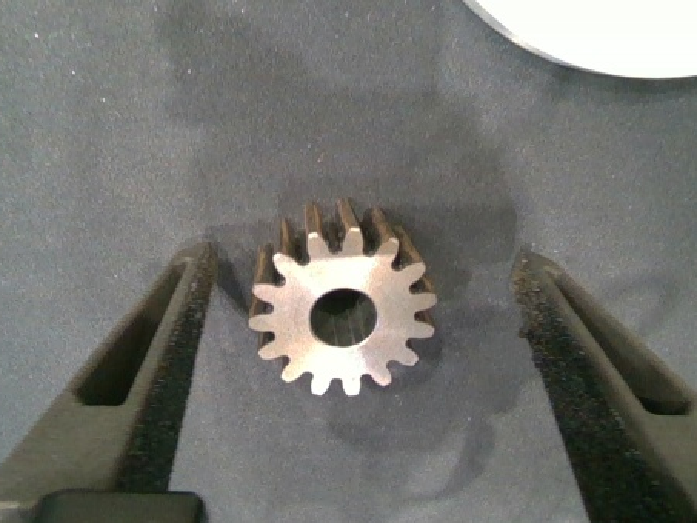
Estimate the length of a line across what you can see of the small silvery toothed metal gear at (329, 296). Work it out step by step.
Physical span ≈ 4.0 cm
Opposite edges: (252, 289), (431, 307)
Apparent span = √((431 − 252)² + (307 − 289)²) = 180 px
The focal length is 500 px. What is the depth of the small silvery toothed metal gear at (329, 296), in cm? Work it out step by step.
Depth = focal length × physical span ÷ apparent span = 500 × 4.0 ÷ 180 = 11.1 cm
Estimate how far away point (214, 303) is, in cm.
13.6
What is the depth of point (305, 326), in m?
0.11
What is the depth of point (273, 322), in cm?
11.0
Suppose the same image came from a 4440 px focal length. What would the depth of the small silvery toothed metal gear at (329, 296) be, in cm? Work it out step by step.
Depth = focal length × physical span ÷ apparent span = 4440 × 4.0 ÷ 180 = 98.7 cm
